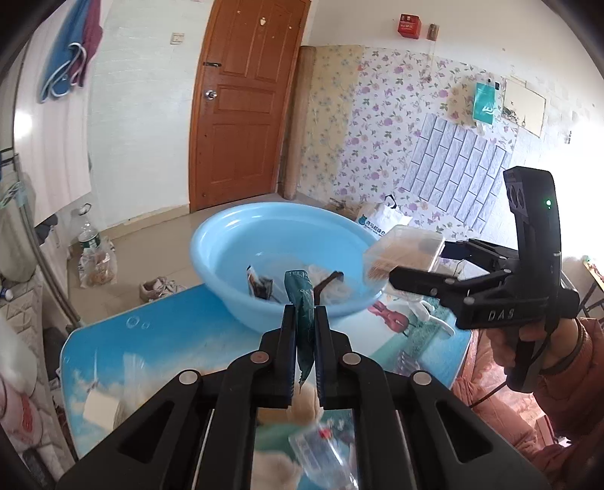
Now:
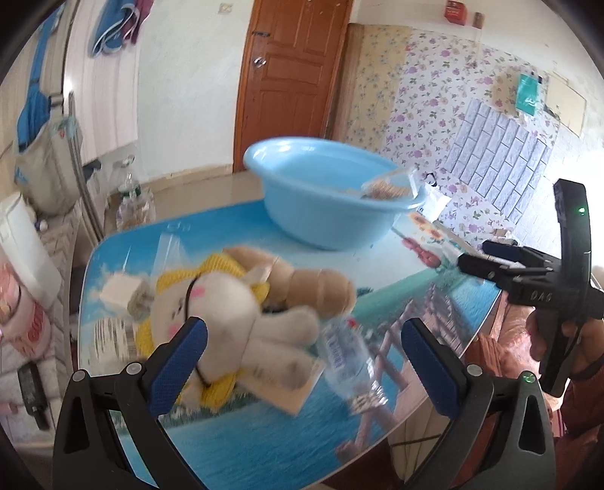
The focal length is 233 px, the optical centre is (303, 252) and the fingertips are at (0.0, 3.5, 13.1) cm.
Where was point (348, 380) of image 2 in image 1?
[327, 479]
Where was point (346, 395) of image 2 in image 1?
out of view
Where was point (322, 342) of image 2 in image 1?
[298, 449]
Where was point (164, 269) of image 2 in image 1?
[135, 386]
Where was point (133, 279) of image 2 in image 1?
[109, 399]
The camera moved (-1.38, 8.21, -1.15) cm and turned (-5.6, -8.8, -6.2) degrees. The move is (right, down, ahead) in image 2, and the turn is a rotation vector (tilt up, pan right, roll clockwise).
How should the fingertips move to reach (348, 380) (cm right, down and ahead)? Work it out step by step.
In image 1: (327, 479)
Lens distortion: too large to triangulate
Depth by eye ≈ 14.5 cm
Right of the camera ≈ 3.2 cm
Down from the camera ≈ 9.1 cm
From the fingertips = (right, down, depth) − fingertips = (3.2, 9.1, 14.5) − (0.0, 3.5, 13.1) = (3.2, 5.6, 1.4) cm
Between the fingers? no
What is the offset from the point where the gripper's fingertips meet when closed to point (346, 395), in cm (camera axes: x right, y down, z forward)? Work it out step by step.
In image 1: out of view, so can't triangulate
Depth by eye ≈ 13.7 cm
Right of the camera ≈ 3.0 cm
Down from the camera ≈ 9.9 cm
From the fingertips = (right, down, depth) − fingertips = (3.0, 9.9, 13.7) − (0.0, 3.5, 13.1) = (3.0, 6.4, 0.6) cm
Between the fingers? no
